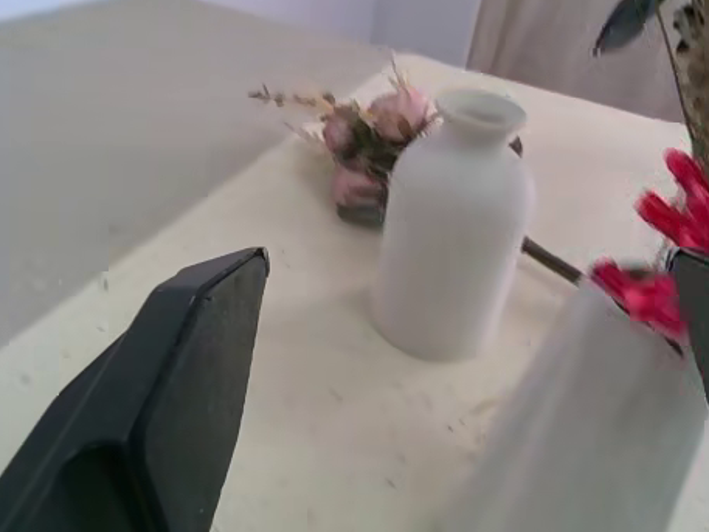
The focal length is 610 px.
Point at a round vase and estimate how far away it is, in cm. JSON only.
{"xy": [459, 183], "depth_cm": 28.9}
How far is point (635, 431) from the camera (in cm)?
16.9
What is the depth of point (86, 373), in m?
0.065
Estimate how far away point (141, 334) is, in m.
0.070
